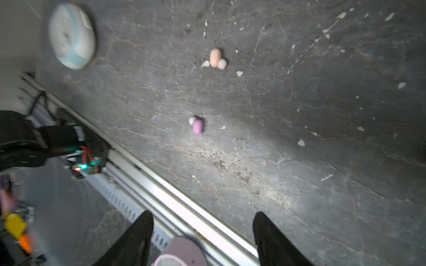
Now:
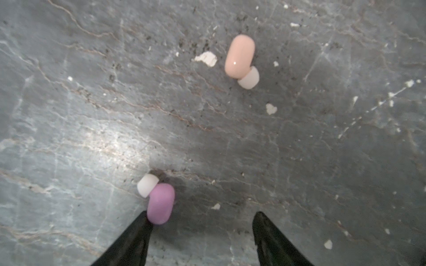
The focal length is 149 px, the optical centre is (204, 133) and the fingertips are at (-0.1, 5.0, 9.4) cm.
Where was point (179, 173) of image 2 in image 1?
[204, 115]
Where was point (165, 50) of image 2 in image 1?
[190, 68]
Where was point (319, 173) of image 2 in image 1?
[279, 98]
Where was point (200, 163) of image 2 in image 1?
[212, 109]
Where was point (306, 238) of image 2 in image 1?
[281, 139]
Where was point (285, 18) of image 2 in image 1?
[236, 28]
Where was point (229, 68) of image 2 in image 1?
[211, 64]
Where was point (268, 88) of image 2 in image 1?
[235, 64]
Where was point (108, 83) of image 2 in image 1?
[176, 87]
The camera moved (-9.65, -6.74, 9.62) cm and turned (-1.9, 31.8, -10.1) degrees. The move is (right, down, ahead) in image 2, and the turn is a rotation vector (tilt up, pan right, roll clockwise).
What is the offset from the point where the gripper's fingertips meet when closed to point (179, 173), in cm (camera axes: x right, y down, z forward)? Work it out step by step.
Same point in image 1: (204, 115)
Lens distortion: small, but non-square pixels can throw off triangulation
Depth by eye ≈ 9.7 cm
Right of the camera ≈ -1.6 cm
Down from the camera ≈ 2.4 cm
From the fingertips = (right, down, depth) − fingertips = (-1.6, 2.4, 9.7) − (-0.1, 5.0, 9.4) = (-1.5, -2.6, 0.3) cm
Is that point where the fingertips would close? no
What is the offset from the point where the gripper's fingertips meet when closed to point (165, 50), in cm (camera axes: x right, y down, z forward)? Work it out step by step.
Same point in image 1: (190, 68)
Lens distortion: small
Without the rotation = (190, 68) rotated by (1.9, -31.8, 10.1) degrees = (107, 36)
Shift in x = 107 − 165 = -58 px
Pixels from centre = 107 − 204 = -97 px
Depth = (focal length × move right − pixels from centre × move ahead) / shift = (149 × (-9.65) − (-97) × 9.62) / (-58) = (-1437.85 − (-933.14)) / (-58) = -504.71 / (-58) = 8.7 cm
Right of the camera ≈ -2.3 cm
Down from the camera ≈ -4.6 cm
From the fingertips = (right, down, depth) − fingertips = (-2.3, -4.6, 8.7) − (-0.1, 5.0, 9.4) = (-2.2, -9.6, -0.7) cm
Is that point where the fingertips would close? no
